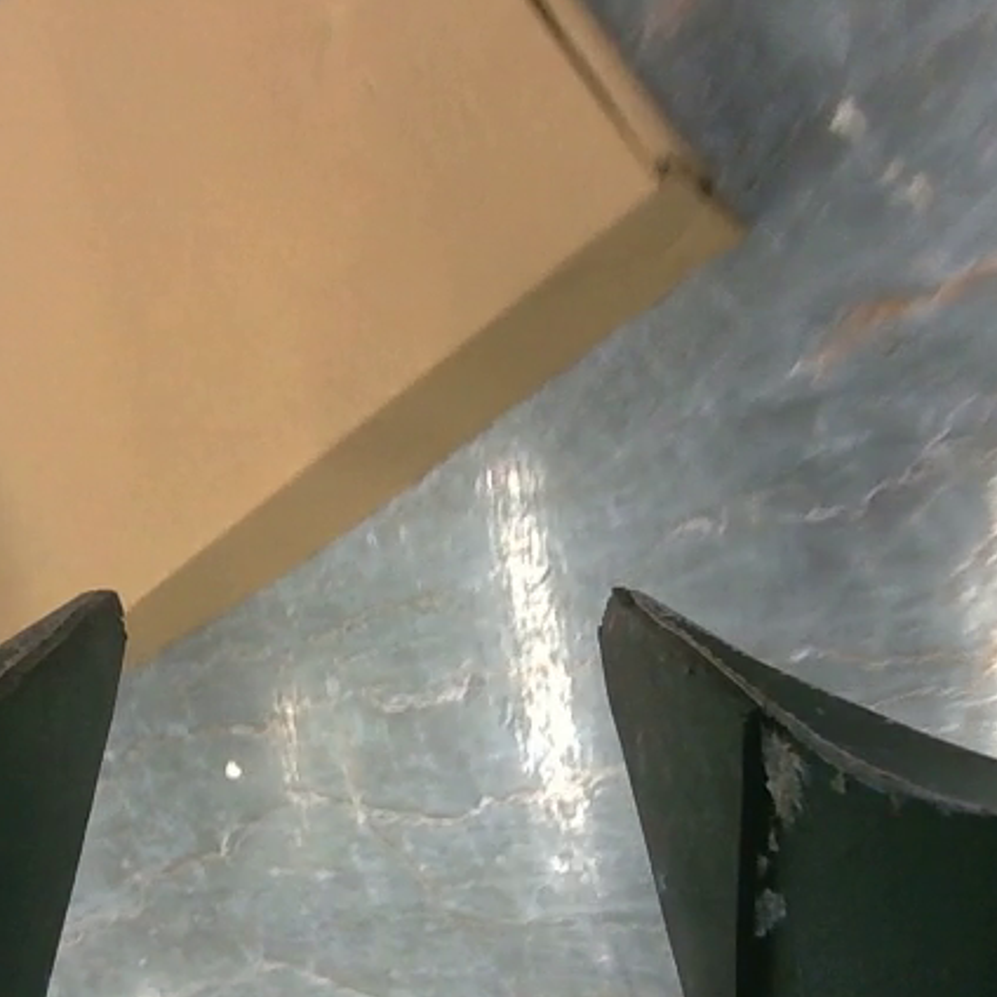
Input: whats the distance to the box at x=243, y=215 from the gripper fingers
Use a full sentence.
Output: The box at x=243, y=215 lies roughly 0.135 m from the fingertips.
